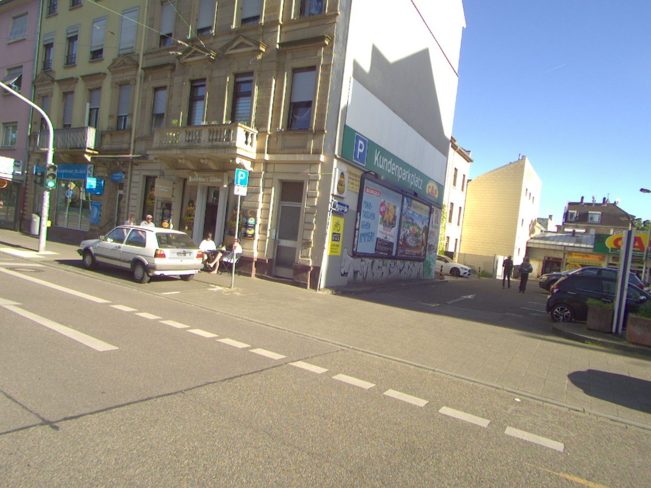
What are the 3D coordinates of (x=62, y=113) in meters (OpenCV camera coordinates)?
(-13.68, -6.54, 22.11)

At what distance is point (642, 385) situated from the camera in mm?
6434

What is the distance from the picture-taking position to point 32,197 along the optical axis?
2354 cm

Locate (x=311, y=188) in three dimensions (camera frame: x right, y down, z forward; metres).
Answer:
(-0.43, -1.70, 13.31)

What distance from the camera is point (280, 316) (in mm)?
8898

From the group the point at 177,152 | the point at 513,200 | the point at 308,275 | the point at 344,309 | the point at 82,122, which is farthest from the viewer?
the point at 513,200

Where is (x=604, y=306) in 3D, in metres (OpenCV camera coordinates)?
(6.86, 1.46, 9.86)

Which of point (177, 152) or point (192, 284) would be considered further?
point (177, 152)

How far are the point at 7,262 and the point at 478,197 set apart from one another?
42104 mm

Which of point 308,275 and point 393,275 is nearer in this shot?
point 308,275

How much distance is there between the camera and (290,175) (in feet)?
45.2

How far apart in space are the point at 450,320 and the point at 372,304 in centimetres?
223

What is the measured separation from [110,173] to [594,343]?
65.2 feet

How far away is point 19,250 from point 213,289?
8.92 m

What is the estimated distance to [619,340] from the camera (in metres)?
9.14

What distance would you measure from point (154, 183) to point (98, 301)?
11653mm

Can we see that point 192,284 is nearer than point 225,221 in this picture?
Yes

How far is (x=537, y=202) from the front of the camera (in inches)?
2083

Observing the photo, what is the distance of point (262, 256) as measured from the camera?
46.7 feet

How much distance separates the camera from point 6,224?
24580 mm

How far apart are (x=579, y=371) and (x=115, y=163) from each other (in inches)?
757

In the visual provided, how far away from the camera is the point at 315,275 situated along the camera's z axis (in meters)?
13.1

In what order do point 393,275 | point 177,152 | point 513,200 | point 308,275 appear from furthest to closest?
point 513,200
point 393,275
point 177,152
point 308,275
